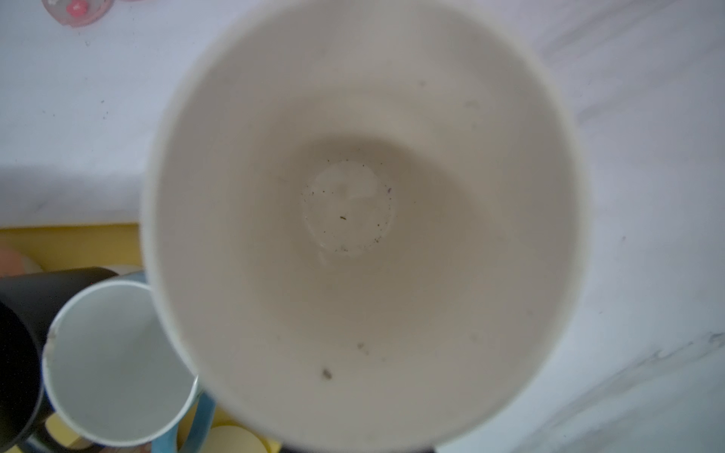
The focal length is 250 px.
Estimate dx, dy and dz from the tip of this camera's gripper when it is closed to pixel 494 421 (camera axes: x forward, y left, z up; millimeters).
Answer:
(147, -136, -135)

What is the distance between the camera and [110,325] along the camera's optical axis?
15.7cm

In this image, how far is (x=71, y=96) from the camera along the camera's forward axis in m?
0.23

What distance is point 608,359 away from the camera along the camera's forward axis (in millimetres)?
243

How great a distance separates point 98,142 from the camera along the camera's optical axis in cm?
23.5

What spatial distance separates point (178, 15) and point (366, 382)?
12.60 inches

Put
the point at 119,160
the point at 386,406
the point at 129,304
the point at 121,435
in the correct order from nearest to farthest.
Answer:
the point at 386,406 → the point at 121,435 → the point at 129,304 → the point at 119,160

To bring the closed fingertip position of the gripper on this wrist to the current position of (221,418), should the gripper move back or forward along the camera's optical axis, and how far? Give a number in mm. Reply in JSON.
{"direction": "forward", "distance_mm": 136}

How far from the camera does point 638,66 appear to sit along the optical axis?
0.795 ft

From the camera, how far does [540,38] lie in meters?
0.24

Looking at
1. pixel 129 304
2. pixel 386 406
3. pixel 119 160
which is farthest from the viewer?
pixel 119 160

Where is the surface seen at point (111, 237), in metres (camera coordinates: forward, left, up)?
(0.232, 0.222, -0.020)

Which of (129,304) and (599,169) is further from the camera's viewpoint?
(599,169)

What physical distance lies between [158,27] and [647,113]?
0.47 meters

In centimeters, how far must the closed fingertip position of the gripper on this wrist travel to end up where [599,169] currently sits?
29.4

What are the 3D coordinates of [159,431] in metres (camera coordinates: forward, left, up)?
(0.131, 0.100, -0.105)

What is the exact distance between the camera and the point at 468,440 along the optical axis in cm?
24.1

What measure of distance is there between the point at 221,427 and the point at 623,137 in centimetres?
45.1

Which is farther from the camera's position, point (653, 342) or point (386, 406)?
point (653, 342)

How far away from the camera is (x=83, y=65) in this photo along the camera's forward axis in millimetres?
235

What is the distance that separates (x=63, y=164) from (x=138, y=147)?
0.07 m

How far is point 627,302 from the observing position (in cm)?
24.3

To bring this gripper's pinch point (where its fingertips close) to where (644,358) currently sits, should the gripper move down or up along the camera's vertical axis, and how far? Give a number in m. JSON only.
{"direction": "down", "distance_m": 0.080}

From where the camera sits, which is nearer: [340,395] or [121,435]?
[340,395]

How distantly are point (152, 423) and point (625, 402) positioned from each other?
0.39m

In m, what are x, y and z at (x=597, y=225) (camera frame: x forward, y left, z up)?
(0.243, -0.234, -0.010)

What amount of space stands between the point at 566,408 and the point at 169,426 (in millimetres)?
328
